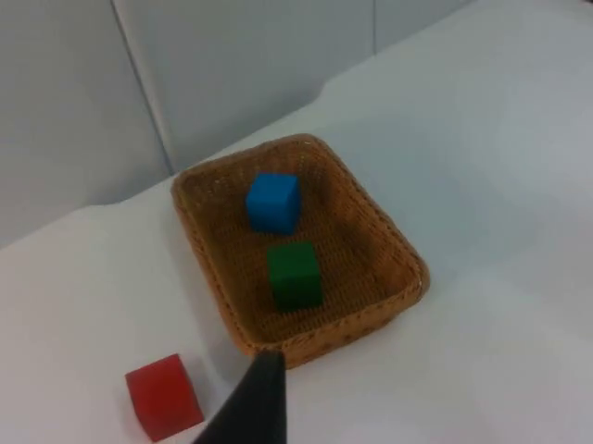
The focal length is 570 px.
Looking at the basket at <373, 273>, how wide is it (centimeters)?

About 19.3 centimeters.

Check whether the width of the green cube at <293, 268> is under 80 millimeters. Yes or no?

Yes

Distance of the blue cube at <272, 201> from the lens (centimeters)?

62.9 centimeters or so.

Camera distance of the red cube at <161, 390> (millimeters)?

Somewhere near 491 millimeters.

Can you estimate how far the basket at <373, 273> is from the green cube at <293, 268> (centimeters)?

9.9 centimeters or so.

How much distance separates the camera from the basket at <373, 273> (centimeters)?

Maybe 60.7 centimeters.

